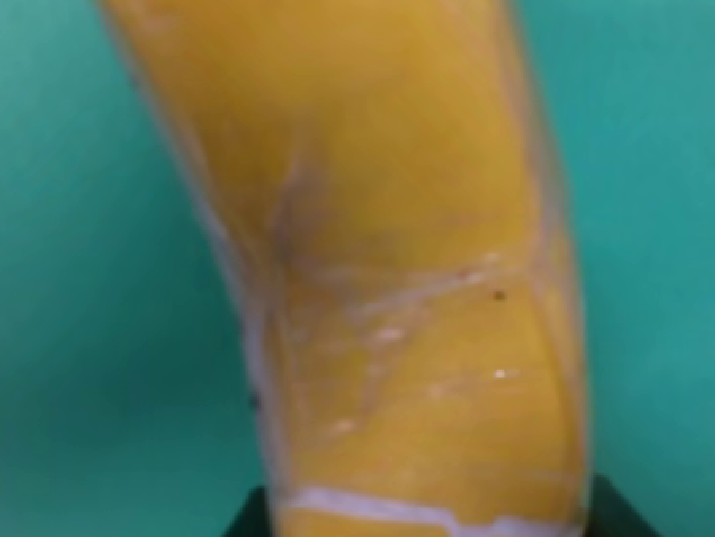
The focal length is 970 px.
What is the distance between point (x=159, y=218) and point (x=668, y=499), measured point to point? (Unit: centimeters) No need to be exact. 16 centimeters
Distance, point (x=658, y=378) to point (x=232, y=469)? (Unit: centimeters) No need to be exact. 13 centimeters
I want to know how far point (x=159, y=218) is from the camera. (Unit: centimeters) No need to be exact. 27 centimeters
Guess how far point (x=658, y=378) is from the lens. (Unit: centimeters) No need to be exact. 26 centimeters
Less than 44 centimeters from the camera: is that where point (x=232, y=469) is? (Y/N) Y
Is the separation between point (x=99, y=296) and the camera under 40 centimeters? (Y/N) Y
